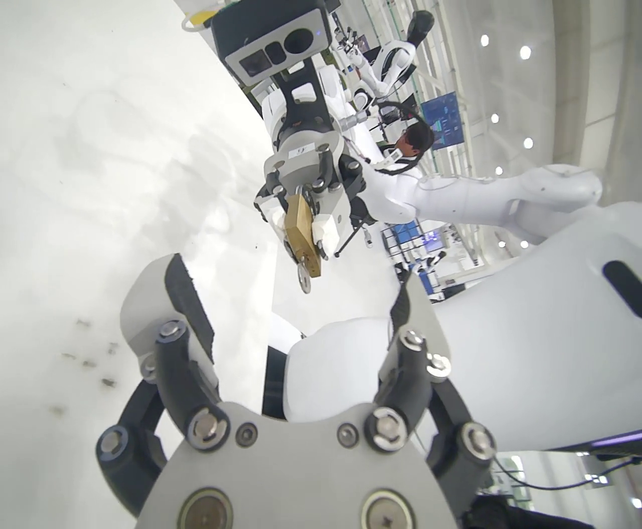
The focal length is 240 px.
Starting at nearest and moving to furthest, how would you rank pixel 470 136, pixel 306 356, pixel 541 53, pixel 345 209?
pixel 345 209 < pixel 306 356 < pixel 541 53 < pixel 470 136

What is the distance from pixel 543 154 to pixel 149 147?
642.0cm

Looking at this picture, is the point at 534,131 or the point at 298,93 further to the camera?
the point at 534,131

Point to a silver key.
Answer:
(303, 279)

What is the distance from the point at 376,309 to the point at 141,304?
358.6cm

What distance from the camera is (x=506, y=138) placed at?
4656mm

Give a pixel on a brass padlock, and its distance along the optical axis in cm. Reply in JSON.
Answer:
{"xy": [301, 231], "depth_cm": 13.3}

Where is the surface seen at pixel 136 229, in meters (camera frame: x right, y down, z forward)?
(-0.158, -0.036, 0.222)

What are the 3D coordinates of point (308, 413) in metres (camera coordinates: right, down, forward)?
(0.006, 0.225, 0.362)

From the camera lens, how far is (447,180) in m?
0.467

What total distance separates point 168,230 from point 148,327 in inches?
8.02

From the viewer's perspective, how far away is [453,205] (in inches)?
18.15

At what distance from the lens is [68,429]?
0.135 meters

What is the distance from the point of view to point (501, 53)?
374.5cm

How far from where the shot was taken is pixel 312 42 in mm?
140

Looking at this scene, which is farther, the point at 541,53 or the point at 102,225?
the point at 541,53

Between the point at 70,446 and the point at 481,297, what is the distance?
44.4 cm

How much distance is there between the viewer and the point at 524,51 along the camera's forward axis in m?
3.409

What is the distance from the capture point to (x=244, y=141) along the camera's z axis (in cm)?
46.0
